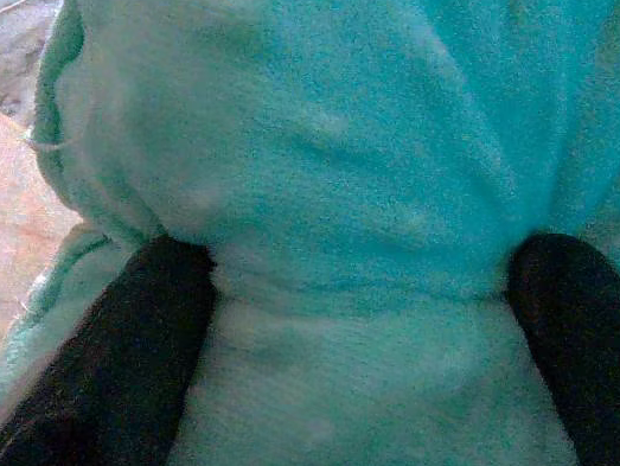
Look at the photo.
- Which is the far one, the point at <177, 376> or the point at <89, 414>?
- the point at <177, 376>
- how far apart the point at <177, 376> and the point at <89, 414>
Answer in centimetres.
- 2.1 centimetres
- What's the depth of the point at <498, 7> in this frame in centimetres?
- 7.0 centimetres
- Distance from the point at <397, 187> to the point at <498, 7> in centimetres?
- 3.1 centimetres
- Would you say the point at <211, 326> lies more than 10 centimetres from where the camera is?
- no
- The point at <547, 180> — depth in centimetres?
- 8.5 centimetres
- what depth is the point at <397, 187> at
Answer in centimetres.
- 7.1 centimetres
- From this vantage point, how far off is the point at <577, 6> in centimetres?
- 7.2 centimetres
